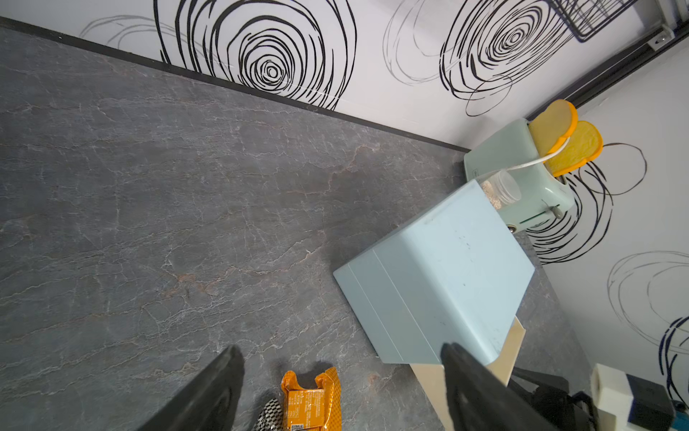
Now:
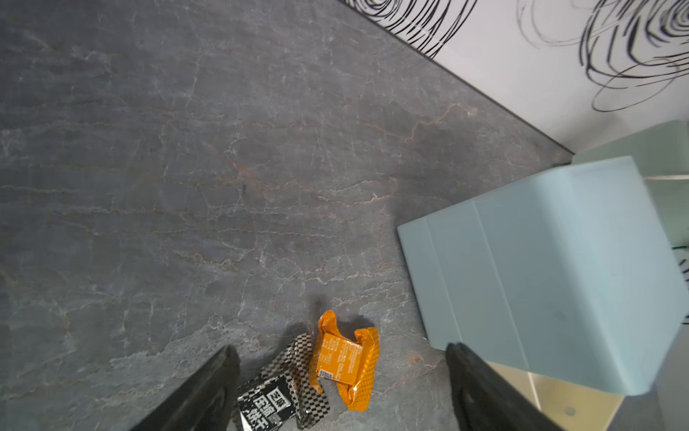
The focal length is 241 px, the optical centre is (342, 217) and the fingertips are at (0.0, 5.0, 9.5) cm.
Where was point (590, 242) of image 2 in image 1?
[447, 267]
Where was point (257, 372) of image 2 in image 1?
out of view
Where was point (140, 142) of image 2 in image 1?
[76, 290]
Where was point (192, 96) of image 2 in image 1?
[118, 227]
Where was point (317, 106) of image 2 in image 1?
[239, 193]
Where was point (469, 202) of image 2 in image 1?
[371, 250]
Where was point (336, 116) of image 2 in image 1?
[258, 195]
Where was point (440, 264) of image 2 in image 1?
[368, 299]
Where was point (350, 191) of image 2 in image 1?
[285, 256]
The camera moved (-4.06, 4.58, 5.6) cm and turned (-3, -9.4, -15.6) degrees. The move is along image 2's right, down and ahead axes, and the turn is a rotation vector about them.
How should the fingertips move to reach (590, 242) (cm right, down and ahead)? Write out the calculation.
Same point in image 1: (447, 267)
Lens distortion: small
Corrected for the turn = (447, 267) rotated by (3, 9.4, 15.6) degrees = (478, 292)
Disparity in x = 478 - 590 = -112 px
Pixels from centre = 478 - 342 = 136 px
Depth = (focal length · move right - pixels from centre · move ahead) / disparity = (241 · (-4.06) - 136 · 5.6) / (-112) = (-978.46 - 761.6) / (-112) = -1740.06 / (-112) = 15.5 cm
Right of the camera = (x - centre x) · depth / focal length = (590 - 342) · 15.5 / 241 = 16.0 cm
Down from the camera = (y - centre y) · depth / focal length = (242 - 217) · 15.5 / 241 = 1.6 cm
From the fingertips = (right, down, depth) - fingertips = (16.0, 1.6, 15.5) - (0.0, 5.0, 9.5) = (16.0, -3.4, 6.0) cm
Would closing now pinch that exact spot? no
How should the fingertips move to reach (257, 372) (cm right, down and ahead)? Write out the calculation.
Same point in image 1: out of view, so can't triangulate
Estimated depth ≈ 19.9 cm
Right of the camera ≈ -7.0 cm
Down from the camera ≈ 12.0 cm
From the fingertips = (right, down, depth) - fingertips = (-7.0, 12.0, 19.9) - (0.0, 5.0, 9.5) = (-7.0, 7.0, 10.4) cm
Would closing now pinch that exact spot? no
